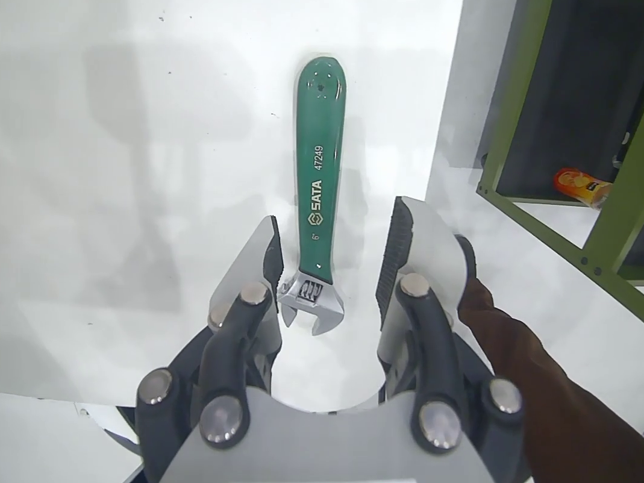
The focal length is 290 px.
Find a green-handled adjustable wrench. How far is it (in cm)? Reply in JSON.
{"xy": [309, 290], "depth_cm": 17.1}
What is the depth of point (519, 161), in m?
0.652
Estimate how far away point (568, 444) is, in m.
0.428
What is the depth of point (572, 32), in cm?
53.8
